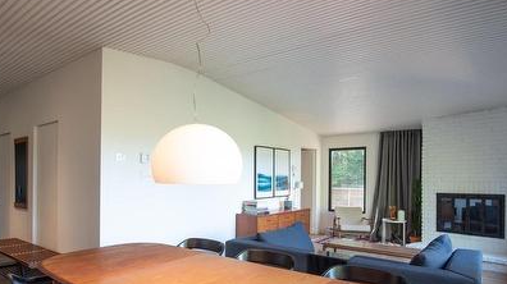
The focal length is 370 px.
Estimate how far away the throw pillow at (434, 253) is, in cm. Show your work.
Endpoints: (412, 265), (447, 234)
True span ≈ 37.8 cm
Span in pixels = √((447 − 412)² + (265 − 234)²) = 47 px
Distance from the camera = focal length × true span / span in pixels = 370 × 37.8 / 47 = 297.6 cm
